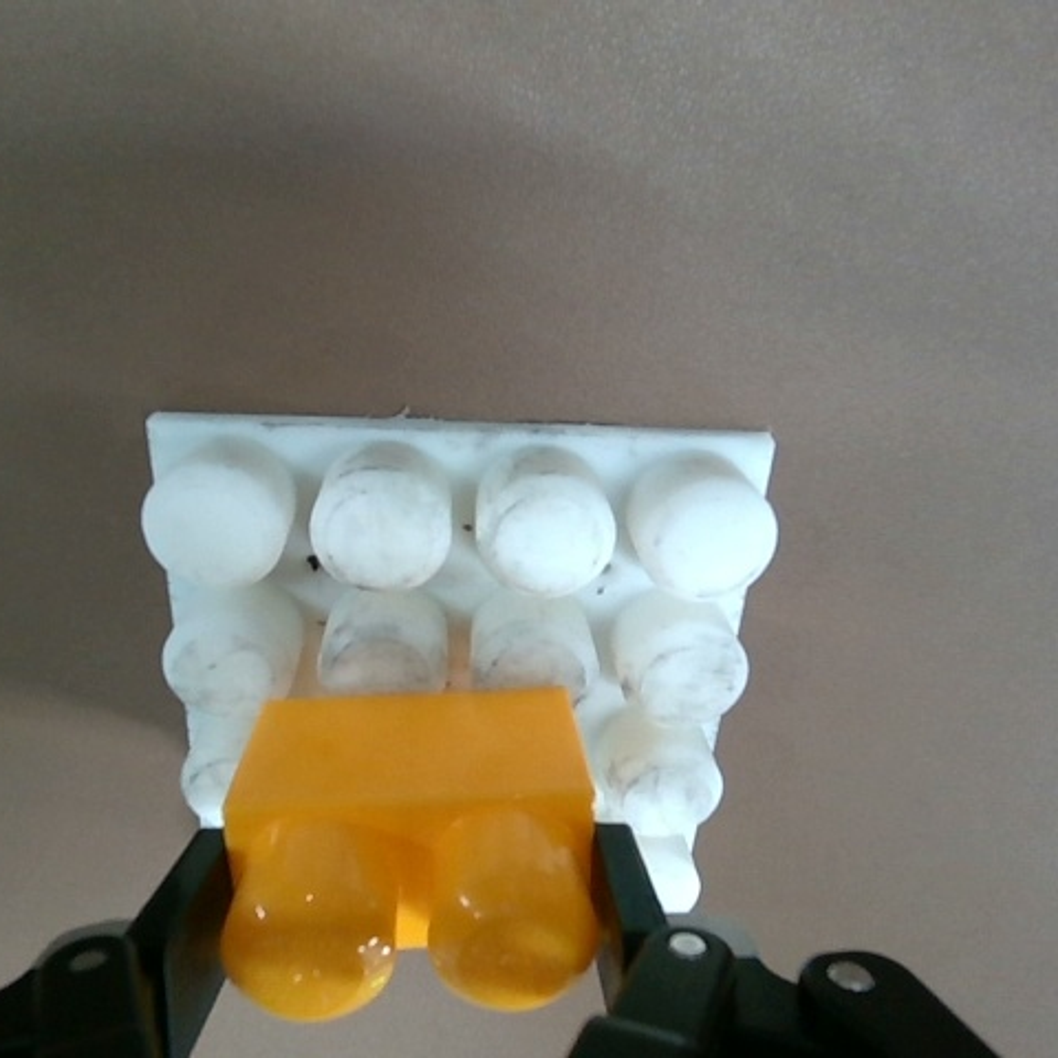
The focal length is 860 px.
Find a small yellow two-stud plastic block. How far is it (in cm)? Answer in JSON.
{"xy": [397, 821], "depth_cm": 14.1}
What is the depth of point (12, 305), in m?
0.167
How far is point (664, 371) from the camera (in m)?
0.177
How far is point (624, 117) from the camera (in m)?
0.156
